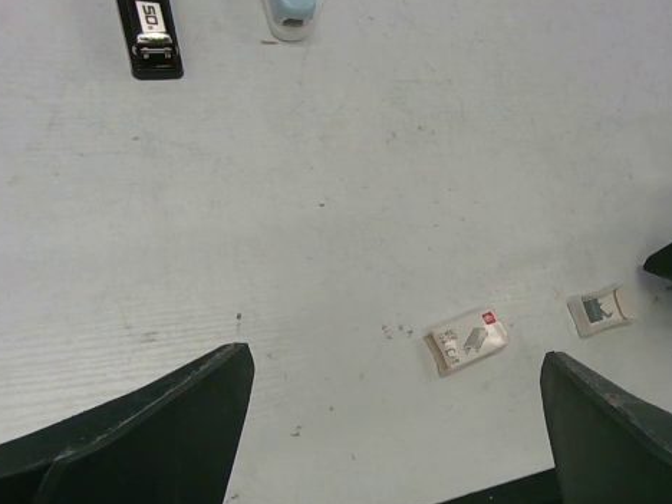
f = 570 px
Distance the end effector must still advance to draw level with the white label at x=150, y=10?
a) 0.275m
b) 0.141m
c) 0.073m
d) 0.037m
a
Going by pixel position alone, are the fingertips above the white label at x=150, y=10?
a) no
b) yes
a
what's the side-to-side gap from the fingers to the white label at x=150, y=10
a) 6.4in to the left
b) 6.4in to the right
a
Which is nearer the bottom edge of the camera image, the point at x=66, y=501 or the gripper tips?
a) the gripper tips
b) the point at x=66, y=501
b
